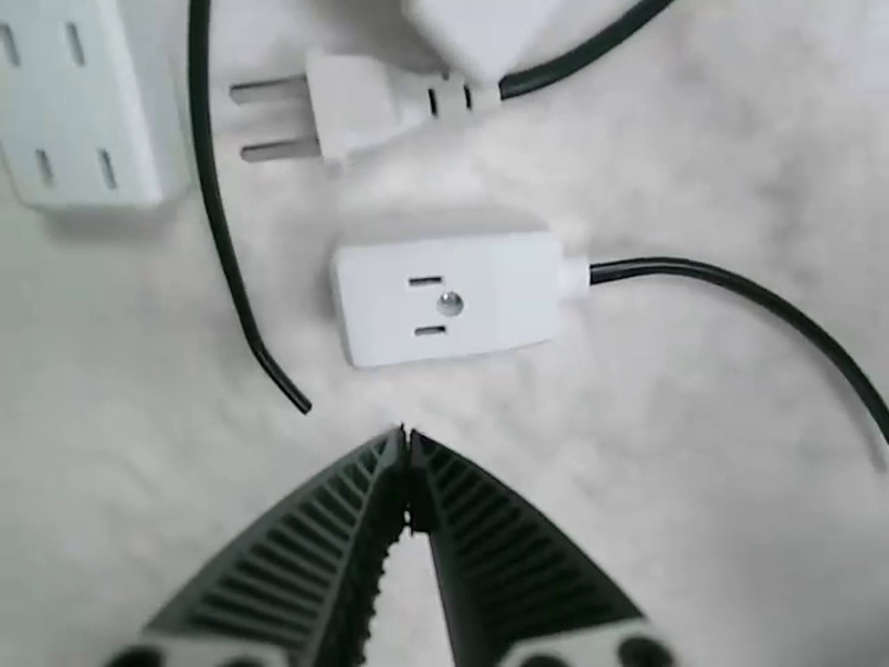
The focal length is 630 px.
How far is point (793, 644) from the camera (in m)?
0.22
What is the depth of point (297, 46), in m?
0.13
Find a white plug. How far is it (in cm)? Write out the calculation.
Position in the image: (452, 292)
Edges: (336, 301), (587, 267)
Size in the image = sqrt((587 - 336)**2 + (301 - 267)**2) = 253 px
Actual size ~ 5.7 cm
Depth = focal length * actual size / size in the image = 630 * 5.7 / 253 = 14.2 cm
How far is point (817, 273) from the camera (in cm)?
15.4
